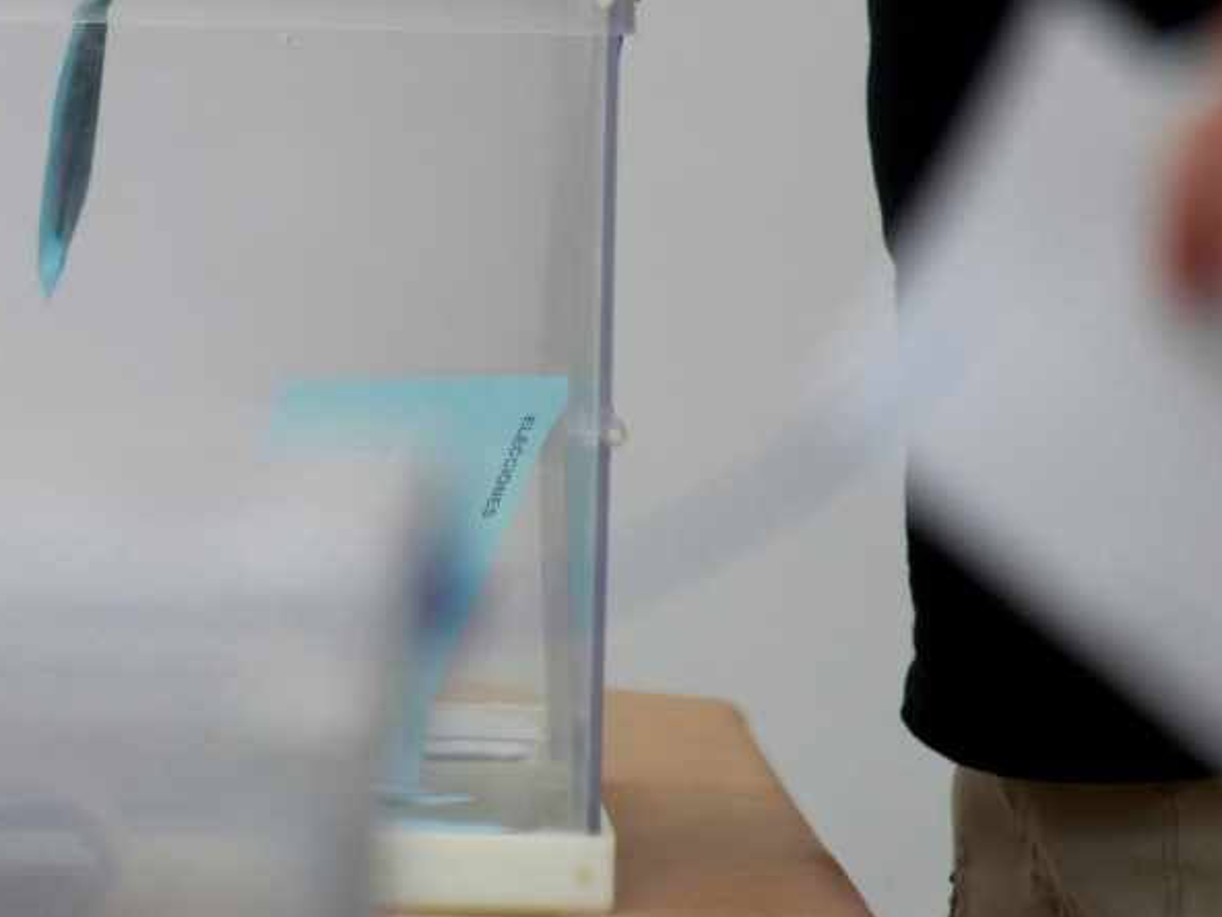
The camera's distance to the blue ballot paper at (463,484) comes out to 143.1 centimeters.
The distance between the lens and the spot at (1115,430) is 96.0 centimeters.
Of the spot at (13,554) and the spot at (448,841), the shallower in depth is the spot at (13,554).
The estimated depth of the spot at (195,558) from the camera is 93.3 centimeters.
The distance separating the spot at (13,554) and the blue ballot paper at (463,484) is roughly 52.3 centimeters.
